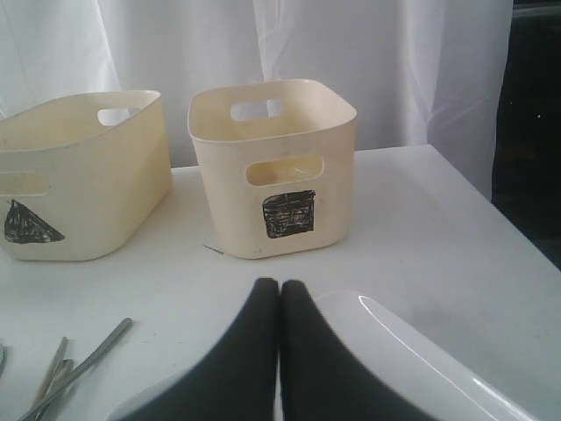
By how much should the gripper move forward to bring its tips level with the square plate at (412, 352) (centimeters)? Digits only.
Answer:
17.5
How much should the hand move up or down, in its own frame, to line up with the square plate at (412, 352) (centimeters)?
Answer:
16.5 down
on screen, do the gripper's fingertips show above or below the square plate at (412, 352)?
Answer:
above
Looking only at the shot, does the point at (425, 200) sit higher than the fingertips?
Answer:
yes
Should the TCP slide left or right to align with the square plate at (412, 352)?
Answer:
right
